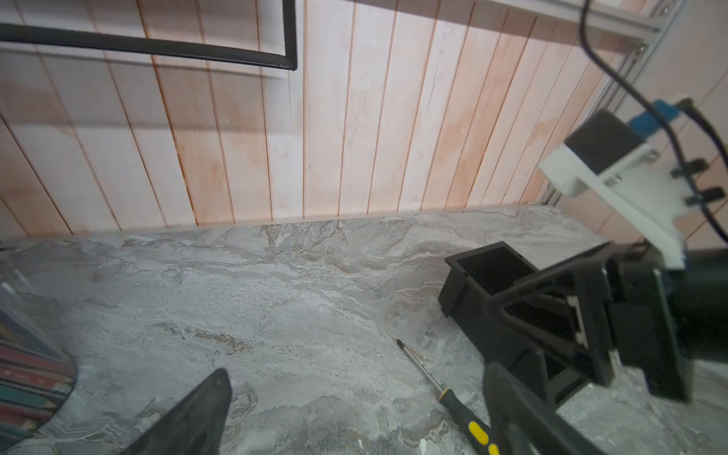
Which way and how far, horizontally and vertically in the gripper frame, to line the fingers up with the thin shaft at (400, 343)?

Move 53 mm right and 175 mm down.

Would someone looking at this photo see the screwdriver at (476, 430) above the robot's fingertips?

No.

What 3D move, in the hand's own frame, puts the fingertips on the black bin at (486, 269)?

Move the gripper 189 mm right, 128 mm down and 249 mm forward.

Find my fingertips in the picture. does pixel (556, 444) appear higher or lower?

In the picture, pixel (556, 444) appears lower than the fingertips.

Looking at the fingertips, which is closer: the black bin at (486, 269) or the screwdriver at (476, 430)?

The screwdriver — that one's closer.

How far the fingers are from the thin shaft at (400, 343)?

Around 246 mm, I'd say.

